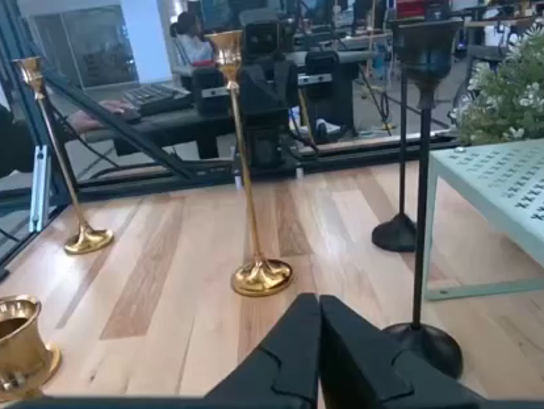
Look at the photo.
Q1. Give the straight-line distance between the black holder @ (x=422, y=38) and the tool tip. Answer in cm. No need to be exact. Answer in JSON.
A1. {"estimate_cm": 17}

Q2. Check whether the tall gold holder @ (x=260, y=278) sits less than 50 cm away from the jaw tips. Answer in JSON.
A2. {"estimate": true}

